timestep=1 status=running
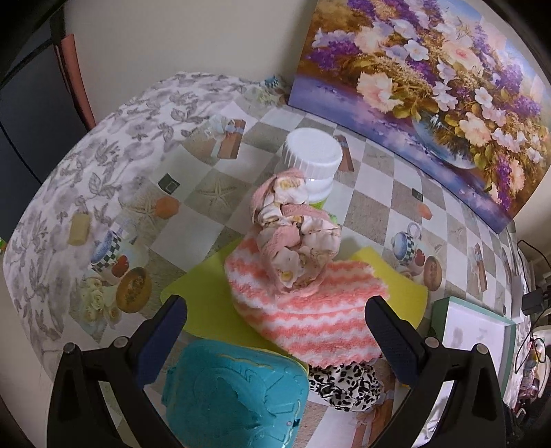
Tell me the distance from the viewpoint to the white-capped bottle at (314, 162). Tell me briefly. The white-capped bottle at (314, 162) sits about 152 millimeters away.
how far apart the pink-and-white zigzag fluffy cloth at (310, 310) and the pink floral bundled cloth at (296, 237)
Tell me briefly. Around 55 millimeters.
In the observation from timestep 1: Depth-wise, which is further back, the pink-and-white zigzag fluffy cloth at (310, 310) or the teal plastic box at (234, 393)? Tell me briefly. The pink-and-white zigzag fluffy cloth lies farther out.
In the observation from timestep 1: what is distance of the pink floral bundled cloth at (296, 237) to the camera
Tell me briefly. Maybe 157 millimeters.
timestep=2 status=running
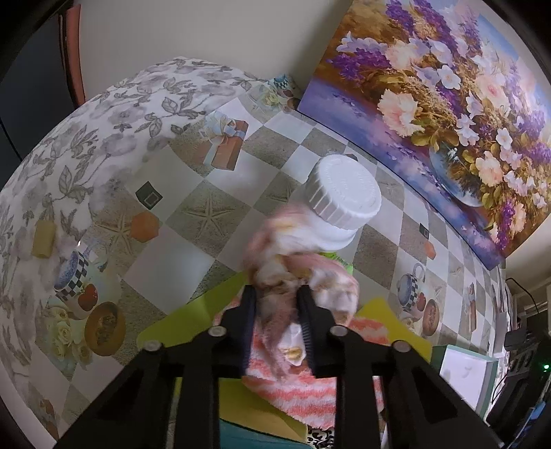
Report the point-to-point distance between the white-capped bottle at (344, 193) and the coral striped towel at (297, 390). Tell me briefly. Roughly 146 millimeters.
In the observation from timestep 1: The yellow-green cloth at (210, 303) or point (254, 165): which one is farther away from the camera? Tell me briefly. My answer is point (254, 165).
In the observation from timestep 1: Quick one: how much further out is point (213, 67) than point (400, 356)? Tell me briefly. Point (213, 67) is farther by 341 millimeters.
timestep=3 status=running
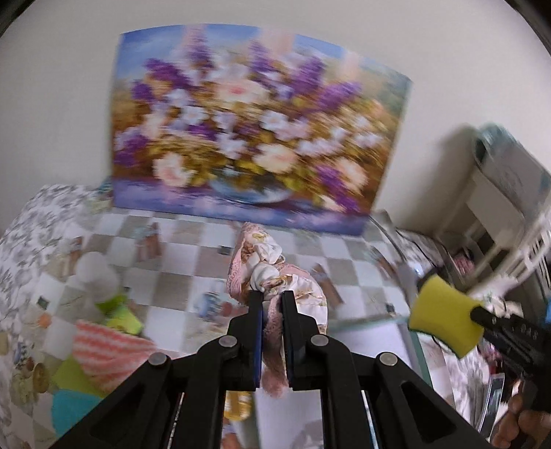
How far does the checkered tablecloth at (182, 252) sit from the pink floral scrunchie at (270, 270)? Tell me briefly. They're about 309 millimeters apart.
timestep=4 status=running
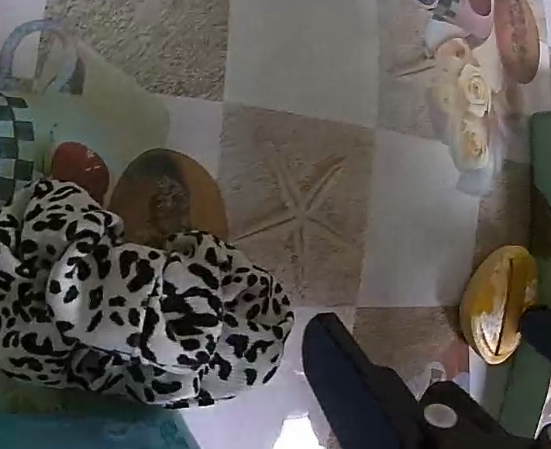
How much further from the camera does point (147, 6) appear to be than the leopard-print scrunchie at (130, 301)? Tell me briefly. By about 31 millimeters.
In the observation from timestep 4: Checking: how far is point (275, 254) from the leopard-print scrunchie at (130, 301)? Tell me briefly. I get 65 millimeters.
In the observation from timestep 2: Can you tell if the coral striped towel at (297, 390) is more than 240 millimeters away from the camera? nope
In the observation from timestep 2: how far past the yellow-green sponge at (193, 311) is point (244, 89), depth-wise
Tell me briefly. Roughly 158 millimeters.
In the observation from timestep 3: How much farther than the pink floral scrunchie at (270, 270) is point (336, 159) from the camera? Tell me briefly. Estimated 301 millimeters.
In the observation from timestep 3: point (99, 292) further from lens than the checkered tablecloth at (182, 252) nope
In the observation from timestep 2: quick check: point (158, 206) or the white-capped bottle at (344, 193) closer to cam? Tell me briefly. Looks like the white-capped bottle at (344, 193).
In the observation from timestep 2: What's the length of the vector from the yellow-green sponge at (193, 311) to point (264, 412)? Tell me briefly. Best guess: 104 millimeters.
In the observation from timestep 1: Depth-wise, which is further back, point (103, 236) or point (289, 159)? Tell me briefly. That's point (103, 236).
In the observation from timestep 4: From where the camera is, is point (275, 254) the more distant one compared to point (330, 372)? yep
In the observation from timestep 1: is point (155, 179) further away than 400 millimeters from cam nope
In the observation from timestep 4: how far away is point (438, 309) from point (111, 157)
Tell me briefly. It's about 147 millimeters.
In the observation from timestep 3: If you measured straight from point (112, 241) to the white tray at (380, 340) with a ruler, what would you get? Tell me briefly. I get 535 millimeters.
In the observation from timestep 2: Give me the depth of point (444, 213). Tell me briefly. The depth is 312 millimeters.
